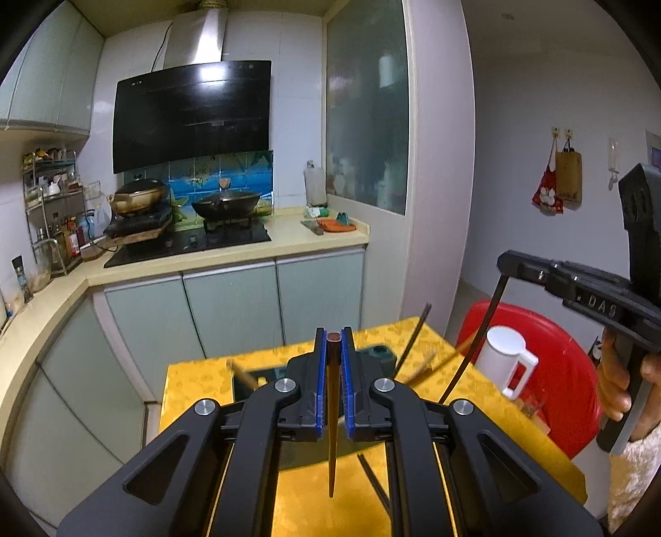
Please report the distance between the lens and pixel (x=209, y=299). Answer in a sentence.
Answer: The range from the camera to pixel (x=209, y=299) is 894 millimetres.
What depth does the camera see pixel (x=427, y=79) at? Answer in a sentence.
Answer: The range from the camera to pixel (x=427, y=79) is 598 millimetres.
Is pixel (x=221, y=365) nearer to the point the photo was taken from than pixel (x=363, y=187)? True or false?
Answer: true
Estimate depth: pixel (x=125, y=387). Answer in a sentence.
Answer: The distance between the camera and pixel (x=125, y=387) comes out to 801 millimetres.
Give the depth of pixel (x=143, y=352) relative to the camera. Answer in a sentence.
Answer: The distance from the camera to pixel (x=143, y=352) is 848 millimetres.
what is distance of pixel (x=366, y=135) to the camera
Answer in a sentence.
Answer: The distance between the camera and pixel (x=366, y=135) comes out to 944 millimetres.
What distance separates pixel (x=427, y=79) from pixel (x=125, y=387)? Answer in a sentence.
Answer: In the real scene, pixel (x=427, y=79) and pixel (x=125, y=387) are separated by 1713 millimetres, point to point.
